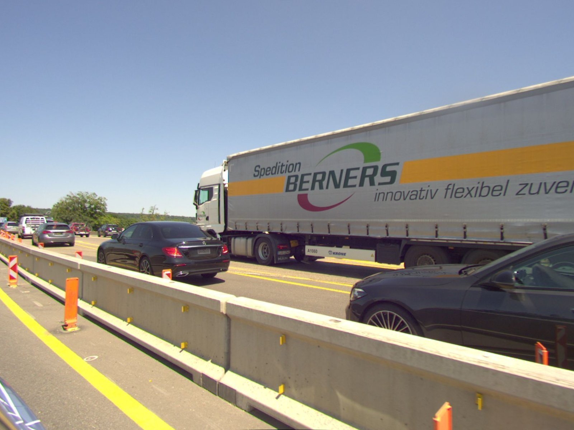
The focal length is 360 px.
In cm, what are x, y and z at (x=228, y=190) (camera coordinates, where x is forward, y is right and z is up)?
(1402, -229, 94)

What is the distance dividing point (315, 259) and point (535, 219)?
24.5 feet

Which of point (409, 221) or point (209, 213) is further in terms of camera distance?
point (209, 213)

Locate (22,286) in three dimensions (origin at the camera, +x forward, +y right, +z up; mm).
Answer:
(8246, -6101, -1606)

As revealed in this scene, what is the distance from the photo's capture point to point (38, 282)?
27.0 ft

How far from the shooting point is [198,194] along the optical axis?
1509 cm

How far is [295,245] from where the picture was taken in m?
11.6

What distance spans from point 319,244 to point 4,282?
29.1 feet

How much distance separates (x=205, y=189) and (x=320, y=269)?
6.41 meters

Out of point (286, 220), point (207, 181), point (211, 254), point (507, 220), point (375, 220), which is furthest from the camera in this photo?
point (207, 181)

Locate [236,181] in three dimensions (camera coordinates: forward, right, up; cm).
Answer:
(1345, -190, 124)

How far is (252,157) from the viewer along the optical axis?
12756mm

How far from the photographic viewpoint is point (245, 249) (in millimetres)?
11599

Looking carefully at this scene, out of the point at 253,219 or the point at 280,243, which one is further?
the point at 253,219

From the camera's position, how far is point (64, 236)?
2069cm

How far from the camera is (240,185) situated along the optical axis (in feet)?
43.5

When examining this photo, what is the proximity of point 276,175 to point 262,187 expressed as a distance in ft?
2.63

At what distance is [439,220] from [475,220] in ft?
2.44

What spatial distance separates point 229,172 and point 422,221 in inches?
324

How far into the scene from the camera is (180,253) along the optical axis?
25.1ft

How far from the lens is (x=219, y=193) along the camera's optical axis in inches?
570

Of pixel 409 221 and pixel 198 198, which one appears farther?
pixel 198 198

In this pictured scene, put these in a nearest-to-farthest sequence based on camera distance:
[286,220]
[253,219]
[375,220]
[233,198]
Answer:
[375,220] < [286,220] < [253,219] < [233,198]
